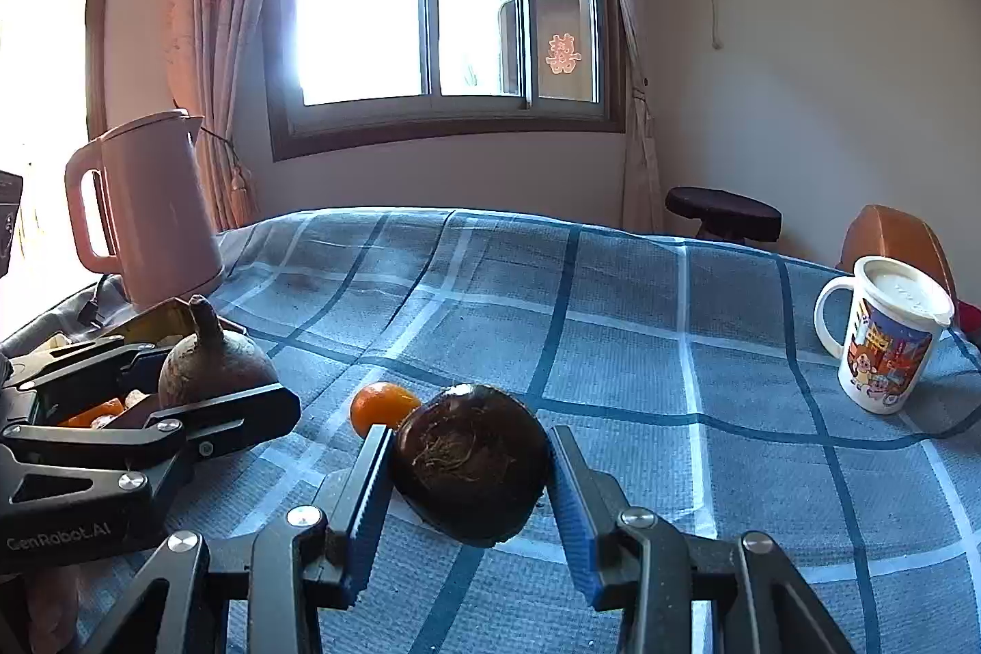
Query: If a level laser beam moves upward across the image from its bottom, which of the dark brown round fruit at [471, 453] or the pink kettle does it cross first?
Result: the dark brown round fruit
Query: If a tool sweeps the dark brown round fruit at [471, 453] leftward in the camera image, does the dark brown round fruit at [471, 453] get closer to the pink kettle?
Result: yes
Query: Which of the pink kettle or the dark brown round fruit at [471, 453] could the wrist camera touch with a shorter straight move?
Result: the dark brown round fruit
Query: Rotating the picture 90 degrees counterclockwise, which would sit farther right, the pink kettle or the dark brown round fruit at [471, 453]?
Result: the dark brown round fruit
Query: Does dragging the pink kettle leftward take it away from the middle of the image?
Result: yes
